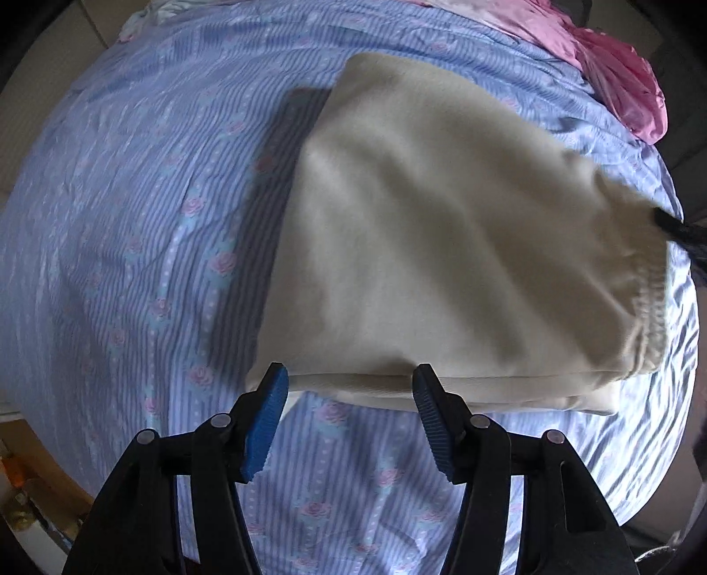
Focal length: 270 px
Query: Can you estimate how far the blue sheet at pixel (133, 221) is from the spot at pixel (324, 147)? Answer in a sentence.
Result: Taking depth into account, the spot at pixel (324, 147) and the blue sheet at pixel (133, 221) are 18.7 centimeters apart.
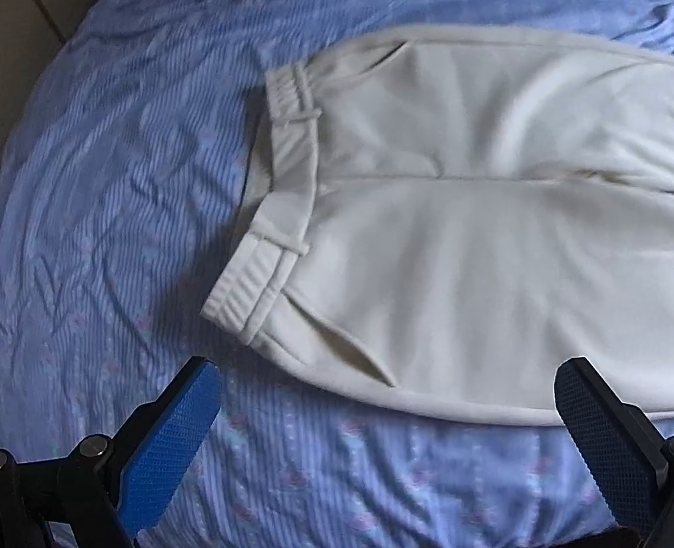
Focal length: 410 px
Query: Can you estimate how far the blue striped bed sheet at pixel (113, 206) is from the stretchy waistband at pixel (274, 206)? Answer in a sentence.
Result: Taking depth into account, the stretchy waistband at pixel (274, 206) and the blue striped bed sheet at pixel (113, 206) are 22.3 centimeters apart.
